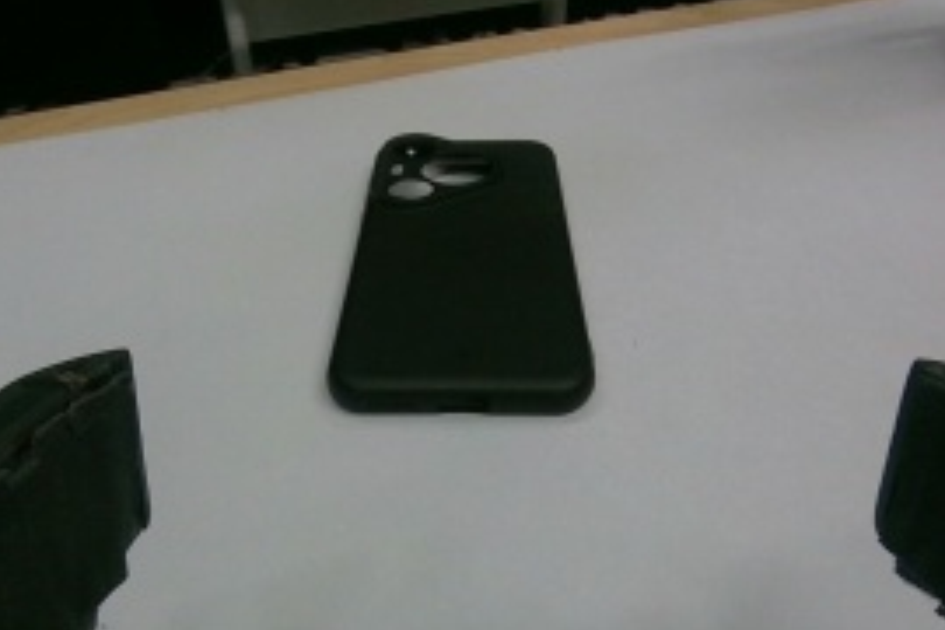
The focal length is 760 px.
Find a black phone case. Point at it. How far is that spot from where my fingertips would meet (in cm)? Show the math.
Where the fingertips would meet: at (505, 408), depth: about 11.4 cm
Black phone case: at (463, 278), depth: about 25.5 cm
Ahead = object depth - fingertip depth = 25.5 - 11.4 = 14.1 cm
Right of the fingertips: about -0.2 cm
Down from the fingertips: about -3.4 cm
Distance = sqrt(ahead^2 + right^2 + down^2) = sqrt(14.1^2 + (-0.2)^2 + (-3.4)^2) = 14.5 cm
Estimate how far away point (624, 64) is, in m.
0.430
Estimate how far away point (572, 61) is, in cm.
43.5
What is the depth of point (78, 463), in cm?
7.6
